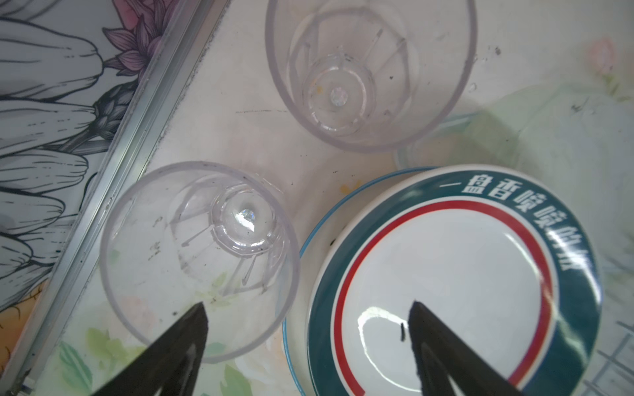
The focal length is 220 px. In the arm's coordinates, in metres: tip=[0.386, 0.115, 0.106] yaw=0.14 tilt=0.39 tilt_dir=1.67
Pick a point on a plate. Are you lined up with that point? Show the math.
Plate: at (467, 241)
Where the gripper would land: (305, 246)
Gap right in the picture ≈ 0.117 m
Gap up in the picture ≈ 0.012 m
Picture right, in the arm's axes = (cos(yaw), sin(yaw)) = (cos(0.14), sin(0.14)) = (0.990, 0.140)
Picture up, in the arm's axes = (-sin(yaw), cos(yaw)) = (-0.140, 0.990)
Move = gap right × picture right + gap up × picture up = 0.117 × (0.990, 0.140) + 0.012 × (-0.140, 0.990) = (0.114, 0.028) m
New position = tip + move = (0.386, 0.115) + (0.114, 0.028) = (0.500, 0.143) m
Length of the move = √(0.114² + 0.028²) = 0.117 m
Lined up (within 0.02 m)? 0.117 ≥ 0.02, so no
